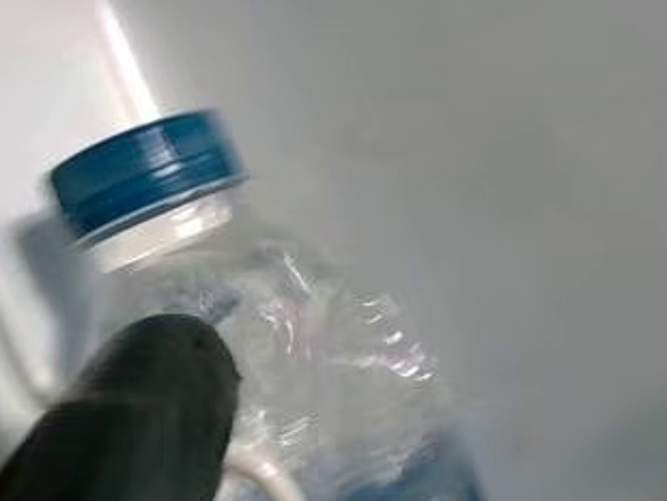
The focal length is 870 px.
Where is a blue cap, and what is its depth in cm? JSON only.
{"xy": [168, 162], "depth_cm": 14.4}
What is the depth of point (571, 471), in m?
0.18
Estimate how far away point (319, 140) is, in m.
0.20
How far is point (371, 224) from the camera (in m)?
0.19
